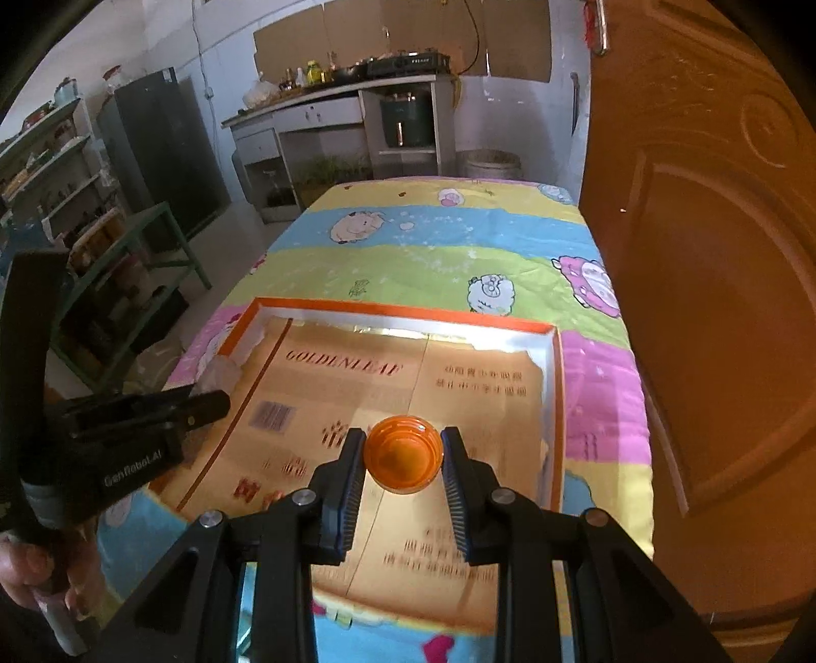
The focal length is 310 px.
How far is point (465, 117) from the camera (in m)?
1.340
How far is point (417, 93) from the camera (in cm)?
105.2
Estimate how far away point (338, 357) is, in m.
0.282
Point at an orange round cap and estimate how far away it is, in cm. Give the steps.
Position in the image: (403, 454)
Endpoints: (403, 415), (403, 494)
Size in pixels = 494 - 415 = 79 px
Physical size ≈ 3.1 cm
Depth = focal length * physical size / size in pixels = 310 * 3.1 / 79 = 12.2 cm
